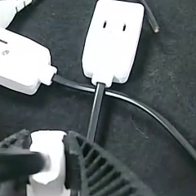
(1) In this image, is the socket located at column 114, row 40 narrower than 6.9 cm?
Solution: yep
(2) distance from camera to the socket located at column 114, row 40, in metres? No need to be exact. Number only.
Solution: 0.22
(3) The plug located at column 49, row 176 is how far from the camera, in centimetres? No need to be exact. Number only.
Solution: 12
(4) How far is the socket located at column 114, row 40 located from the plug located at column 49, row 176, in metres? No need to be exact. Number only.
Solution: 0.12
